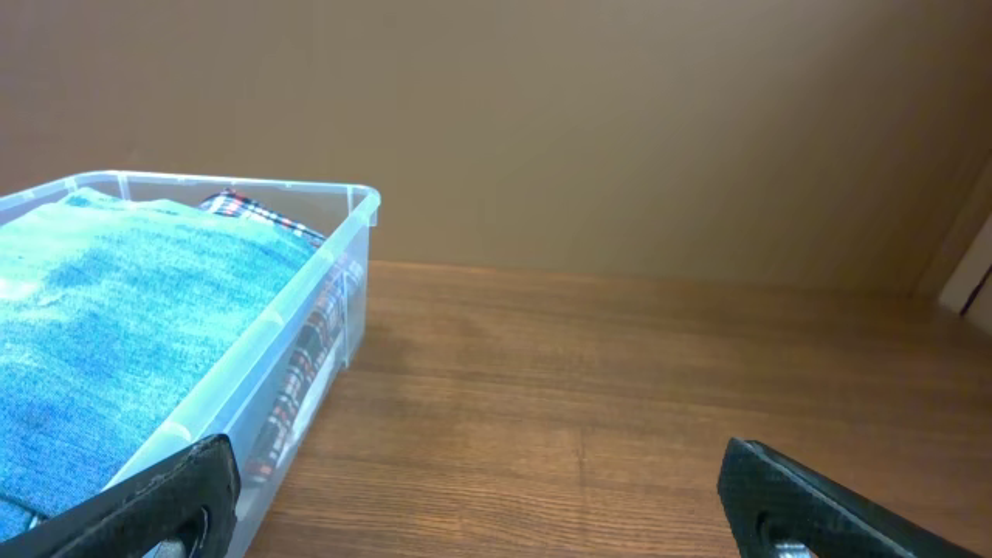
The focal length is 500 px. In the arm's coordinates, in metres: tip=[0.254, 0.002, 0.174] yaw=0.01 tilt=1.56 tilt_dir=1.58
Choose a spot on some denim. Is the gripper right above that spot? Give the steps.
Denim: at (140, 281)
Going straight down, the gripper lands: below the image
Offset right in the image ~ -0.179 m
Offset up in the image ~ 0.161 m
Image right, in the arm's axes = (cos(yaw), sin(yaw)) = (cos(0.01), sin(0.01)) = (1.000, 0.010)
Image up, in the arm's axes = (-sin(yaw), cos(yaw)) = (-0.010, 1.000)
Move = offset right * image right + offset up * image up = -0.179 * (1.000, 0.010) + 0.161 * (-0.010, 1.000) = (-0.181, 0.159) m
Target = tip + move = (0.254, 0.002) + (-0.181, 0.159) = (0.073, 0.161) m
Length of the move = sqrt((-0.181)**2 + 0.159**2) = 0.241 m
Lined up (within 0.02 m)? 0.241 >= 0.02, so no
